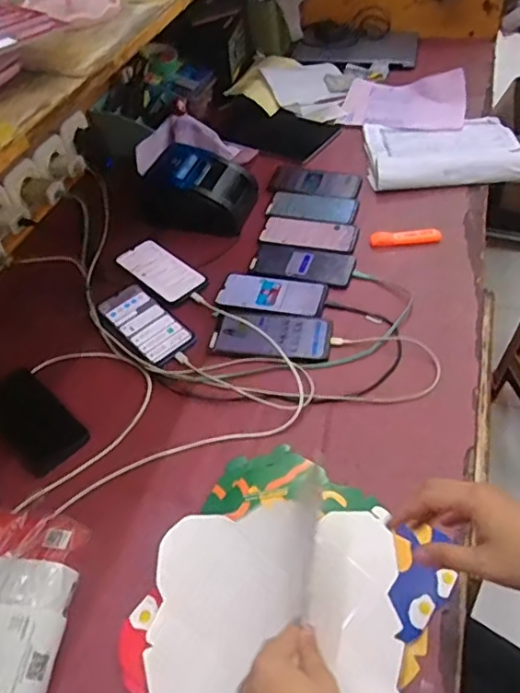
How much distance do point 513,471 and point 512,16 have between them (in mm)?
1267

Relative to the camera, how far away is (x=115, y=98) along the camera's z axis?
3.913ft

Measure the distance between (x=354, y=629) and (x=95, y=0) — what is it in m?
0.716

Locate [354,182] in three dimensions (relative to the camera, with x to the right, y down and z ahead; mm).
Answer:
(185, -319, 1085)

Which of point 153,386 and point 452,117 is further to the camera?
point 452,117

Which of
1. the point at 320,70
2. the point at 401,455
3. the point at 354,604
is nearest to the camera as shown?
the point at 354,604

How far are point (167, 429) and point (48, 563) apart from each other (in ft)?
0.684

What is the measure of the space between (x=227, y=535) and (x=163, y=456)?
15.3 centimetres

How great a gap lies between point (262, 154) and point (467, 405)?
2.294 ft

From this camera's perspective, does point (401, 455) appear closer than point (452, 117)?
Yes

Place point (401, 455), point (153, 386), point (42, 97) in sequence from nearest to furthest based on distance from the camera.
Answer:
point (42, 97) → point (401, 455) → point (153, 386)

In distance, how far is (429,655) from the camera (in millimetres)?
561

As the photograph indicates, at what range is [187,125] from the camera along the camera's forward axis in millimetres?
1193

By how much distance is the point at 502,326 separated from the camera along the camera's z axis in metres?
1.886

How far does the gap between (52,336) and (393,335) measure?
1.677 ft

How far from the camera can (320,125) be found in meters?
1.276

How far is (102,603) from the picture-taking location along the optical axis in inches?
24.94

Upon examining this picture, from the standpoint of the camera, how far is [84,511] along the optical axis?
675 mm

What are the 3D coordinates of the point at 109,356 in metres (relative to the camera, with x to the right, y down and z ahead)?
(-0.213, 0.011, 0.848)

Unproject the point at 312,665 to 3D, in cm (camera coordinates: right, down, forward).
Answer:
(3.8, 21.9, 42.1)

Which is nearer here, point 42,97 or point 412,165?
point 42,97

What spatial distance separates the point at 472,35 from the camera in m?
1.515

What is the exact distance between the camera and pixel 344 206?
41.32 inches
